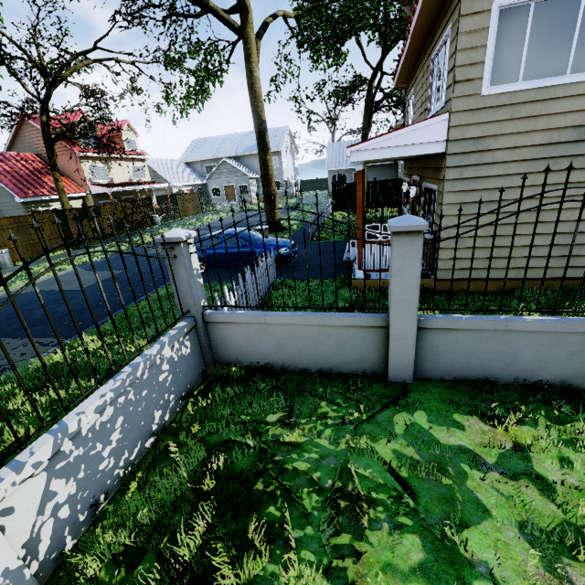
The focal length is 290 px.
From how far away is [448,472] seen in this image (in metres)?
3.02

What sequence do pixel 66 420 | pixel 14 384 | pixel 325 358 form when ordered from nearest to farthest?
pixel 66 420
pixel 325 358
pixel 14 384

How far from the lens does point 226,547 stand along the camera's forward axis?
2.62 meters

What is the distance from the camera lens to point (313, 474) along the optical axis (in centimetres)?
317

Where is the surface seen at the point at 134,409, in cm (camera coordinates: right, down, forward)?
(-192, 142, 357)

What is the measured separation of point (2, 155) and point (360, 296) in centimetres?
2936

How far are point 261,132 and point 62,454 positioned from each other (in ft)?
53.6

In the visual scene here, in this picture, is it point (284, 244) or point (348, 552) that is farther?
point (284, 244)

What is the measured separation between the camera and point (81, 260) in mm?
15953

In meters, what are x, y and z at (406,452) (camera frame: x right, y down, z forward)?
(1.28, 1.79, 3.29)

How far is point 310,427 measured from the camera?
3.77 m

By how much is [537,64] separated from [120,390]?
851 centimetres

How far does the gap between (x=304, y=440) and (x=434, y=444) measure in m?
1.49

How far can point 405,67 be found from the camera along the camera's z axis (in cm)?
1004

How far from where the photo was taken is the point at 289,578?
7.23ft

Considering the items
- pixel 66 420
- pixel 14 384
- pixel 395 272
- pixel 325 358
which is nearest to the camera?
pixel 66 420

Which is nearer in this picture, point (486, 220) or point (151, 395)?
point (151, 395)

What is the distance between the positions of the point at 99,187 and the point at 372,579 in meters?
29.9

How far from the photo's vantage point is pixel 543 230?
6.20 m

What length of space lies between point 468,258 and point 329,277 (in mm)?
3725

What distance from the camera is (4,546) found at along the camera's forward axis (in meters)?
2.18

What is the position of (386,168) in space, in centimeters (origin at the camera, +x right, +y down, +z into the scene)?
(950, -1256, 2966)

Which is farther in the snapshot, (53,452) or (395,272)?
(395,272)
